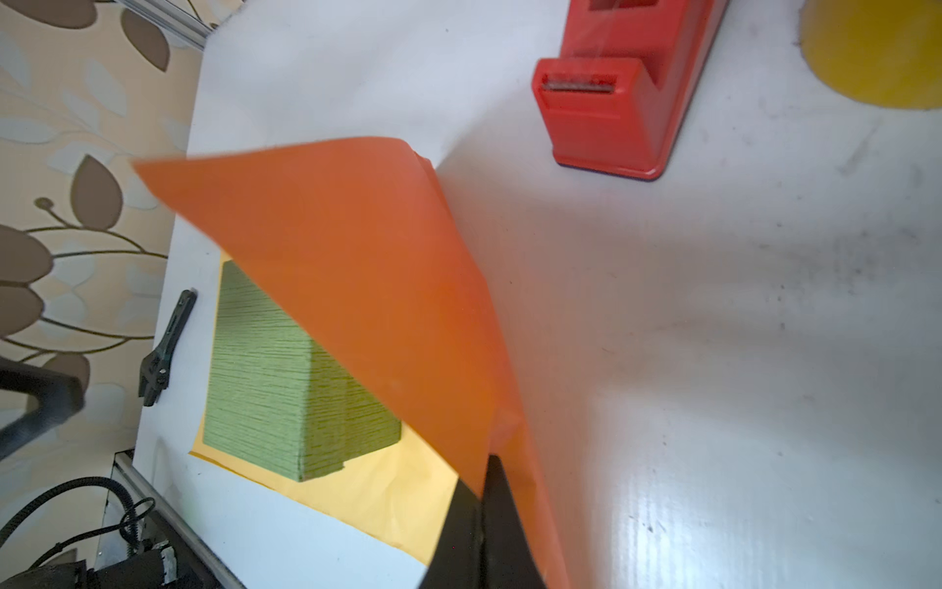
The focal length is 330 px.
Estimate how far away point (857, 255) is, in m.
0.130
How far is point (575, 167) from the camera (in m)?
0.192
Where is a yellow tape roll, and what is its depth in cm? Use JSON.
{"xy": [871, 43], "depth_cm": 11.5}
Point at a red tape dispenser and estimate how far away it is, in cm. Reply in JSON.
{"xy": [613, 93], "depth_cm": 12.5}
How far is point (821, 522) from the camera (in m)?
0.126
